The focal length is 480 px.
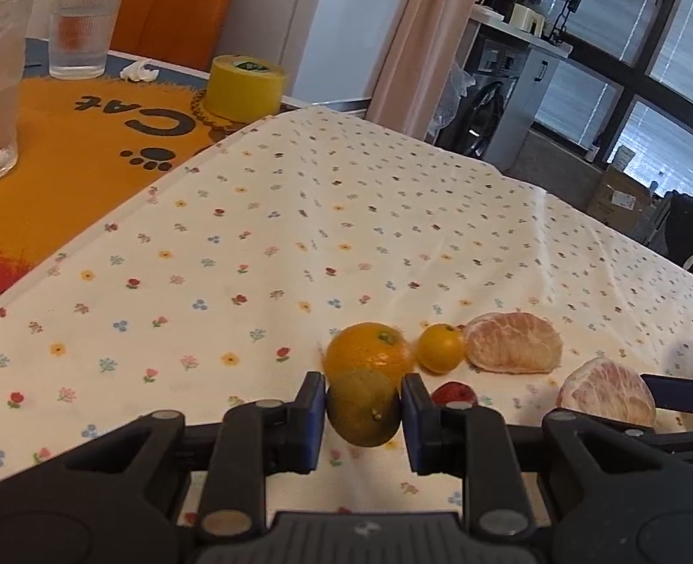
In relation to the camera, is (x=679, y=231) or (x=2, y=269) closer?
(x=2, y=269)

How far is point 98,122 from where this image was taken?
362mm

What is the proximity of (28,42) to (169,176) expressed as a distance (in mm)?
471

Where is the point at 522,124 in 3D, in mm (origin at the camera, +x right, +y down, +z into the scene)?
(975, -874, 2406)

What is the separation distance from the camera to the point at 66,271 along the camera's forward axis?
21.1cm

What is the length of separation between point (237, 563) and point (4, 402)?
0.523ft

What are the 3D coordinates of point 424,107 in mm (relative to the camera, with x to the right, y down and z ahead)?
(216, -488, 1248)

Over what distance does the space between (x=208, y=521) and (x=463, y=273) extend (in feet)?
0.94

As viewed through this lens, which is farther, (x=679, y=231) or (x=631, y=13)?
(x=631, y=13)

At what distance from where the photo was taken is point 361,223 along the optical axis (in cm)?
33.4

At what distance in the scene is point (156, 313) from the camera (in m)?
0.21

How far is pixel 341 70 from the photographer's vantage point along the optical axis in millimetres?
1012

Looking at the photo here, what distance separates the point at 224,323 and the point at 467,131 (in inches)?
69.41

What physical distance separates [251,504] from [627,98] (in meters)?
2.93

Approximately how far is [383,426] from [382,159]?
14.06 inches

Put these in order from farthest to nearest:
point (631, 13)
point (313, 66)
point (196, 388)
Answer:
1. point (631, 13)
2. point (313, 66)
3. point (196, 388)

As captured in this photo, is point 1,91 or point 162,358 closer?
point 162,358

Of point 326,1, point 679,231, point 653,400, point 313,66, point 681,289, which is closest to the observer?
point 653,400

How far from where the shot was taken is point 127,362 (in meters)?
0.19

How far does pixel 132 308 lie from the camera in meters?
0.21

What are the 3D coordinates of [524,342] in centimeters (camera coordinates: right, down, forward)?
(10.3, 3.5, 26.0)

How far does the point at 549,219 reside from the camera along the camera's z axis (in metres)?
0.48

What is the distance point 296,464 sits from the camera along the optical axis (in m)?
0.10
